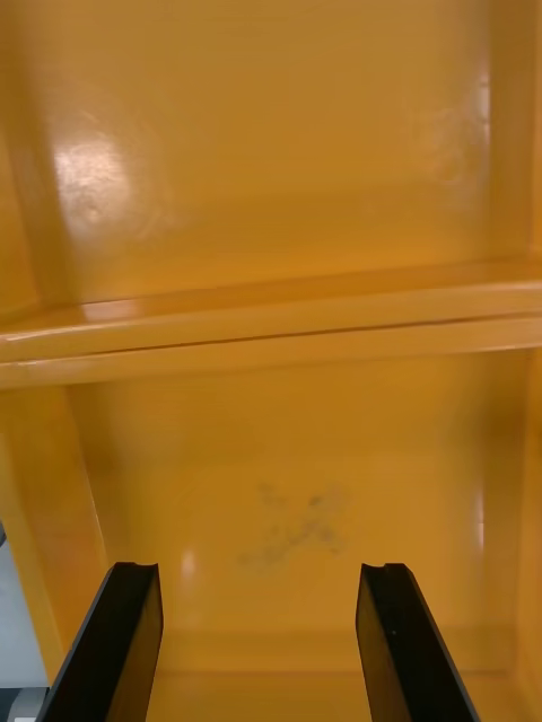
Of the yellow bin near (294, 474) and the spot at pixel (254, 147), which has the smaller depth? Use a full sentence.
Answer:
For the yellow bin near (294, 474) versus the spot at pixel (254, 147), closer to the camera is the spot at pixel (254, 147).
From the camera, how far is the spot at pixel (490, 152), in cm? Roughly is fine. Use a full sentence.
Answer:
Seen from the camera, the spot at pixel (490, 152) lies at a depth of 24 cm.
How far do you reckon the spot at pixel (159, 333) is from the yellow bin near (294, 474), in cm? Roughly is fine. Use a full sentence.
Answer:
The straight-line distance between the spot at pixel (159, 333) and the yellow bin near (294, 474) is 14 cm.
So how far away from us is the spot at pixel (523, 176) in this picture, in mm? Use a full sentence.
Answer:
In camera coordinates, the spot at pixel (523, 176) has a depth of 244 mm.
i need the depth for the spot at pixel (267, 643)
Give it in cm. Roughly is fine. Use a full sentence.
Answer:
From the lens, the spot at pixel (267, 643) is about 34 cm away.
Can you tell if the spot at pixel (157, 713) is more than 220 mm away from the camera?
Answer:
yes
